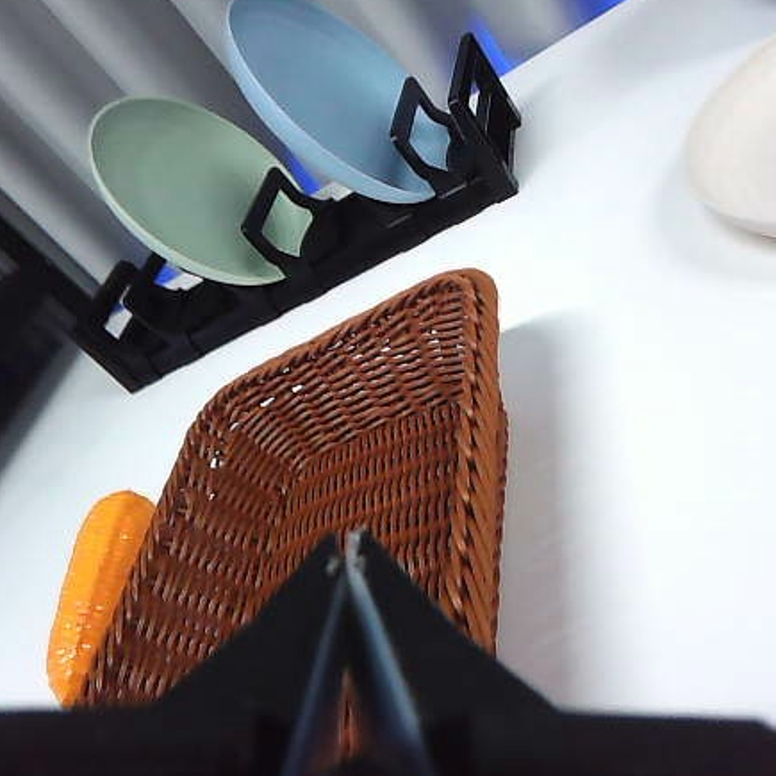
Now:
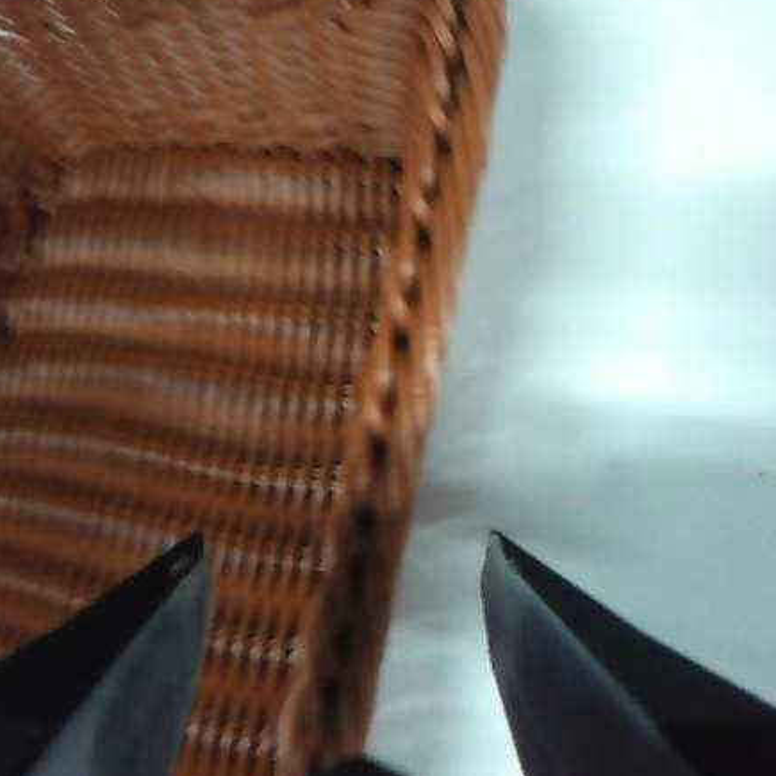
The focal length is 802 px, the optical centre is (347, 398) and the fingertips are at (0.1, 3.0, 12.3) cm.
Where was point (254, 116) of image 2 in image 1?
[395, 402]
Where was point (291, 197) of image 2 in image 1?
[420, 433]
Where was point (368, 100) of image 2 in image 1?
[446, 366]
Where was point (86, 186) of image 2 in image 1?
[308, 475]
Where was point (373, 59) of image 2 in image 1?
[444, 341]
